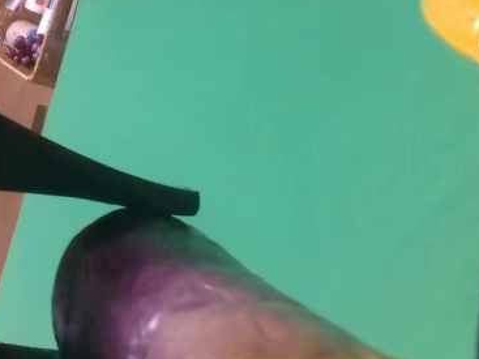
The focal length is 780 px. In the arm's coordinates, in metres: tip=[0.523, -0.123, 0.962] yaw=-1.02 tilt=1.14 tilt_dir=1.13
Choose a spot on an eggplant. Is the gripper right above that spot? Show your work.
Eggplant: at (165, 320)
Where the gripper would land: (262, 302)
Offset right in the picture ≈ -0.021 m
Offset up in the picture ≈ 0.000 m
Picture right, in the arm's axes = (cos(yaw), sin(yaw)) = (cos(-1.02), sin(-1.02)) = (0.523, -0.852)
Picture up, in the arm's axes = (-sin(yaw), cos(yaw)) = (0.852, 0.523)
Move = offset right × picture right + offset up × picture up = -0.021 × (0.523, -0.852) + 0.000 × (0.852, 0.523) = (-0.011, 0.018) m
Goal = tip + move = (0.523, -0.123) + (-0.011, 0.018) = (0.512, -0.105) m
Distance to move = √((-0.011)² + 0.018²) = 0.021 m
Lined up (within 0.02 m)? 0.021 ≥ 0.02, so no
